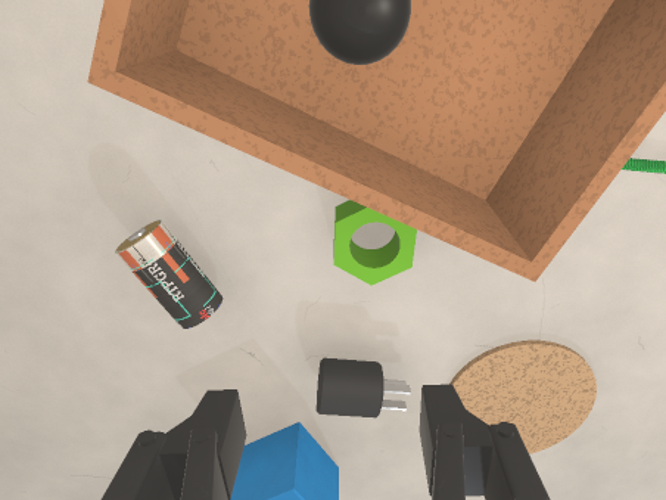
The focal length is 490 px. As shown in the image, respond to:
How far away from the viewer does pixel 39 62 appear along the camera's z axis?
0.218 m

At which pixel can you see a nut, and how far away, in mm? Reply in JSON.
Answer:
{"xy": [370, 258], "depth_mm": 247}

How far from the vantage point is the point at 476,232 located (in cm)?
18.3

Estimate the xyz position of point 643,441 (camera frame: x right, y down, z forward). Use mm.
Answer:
(219, 135, 323)

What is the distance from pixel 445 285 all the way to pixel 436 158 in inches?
2.87

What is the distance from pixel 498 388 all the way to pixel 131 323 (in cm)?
22.2

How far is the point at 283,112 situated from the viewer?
0.671ft

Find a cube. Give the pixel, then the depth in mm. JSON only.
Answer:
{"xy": [285, 490], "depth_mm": 269}

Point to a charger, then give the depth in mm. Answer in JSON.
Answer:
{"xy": [355, 388], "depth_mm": 264}

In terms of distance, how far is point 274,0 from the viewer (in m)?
0.204

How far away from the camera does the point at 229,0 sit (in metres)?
0.204

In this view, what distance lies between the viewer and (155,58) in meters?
0.187

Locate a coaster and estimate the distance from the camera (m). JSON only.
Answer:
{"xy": [529, 390], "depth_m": 0.296}

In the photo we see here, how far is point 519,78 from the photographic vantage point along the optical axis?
21.5 cm

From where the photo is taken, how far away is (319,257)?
0.849 feet

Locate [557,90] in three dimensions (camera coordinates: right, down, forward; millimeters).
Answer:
(100, -70, 216)

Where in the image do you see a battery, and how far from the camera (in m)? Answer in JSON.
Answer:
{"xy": [170, 275], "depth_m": 0.236}

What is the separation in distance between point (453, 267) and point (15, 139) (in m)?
0.218

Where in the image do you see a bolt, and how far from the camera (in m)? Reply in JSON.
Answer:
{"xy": [659, 167], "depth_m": 0.228}
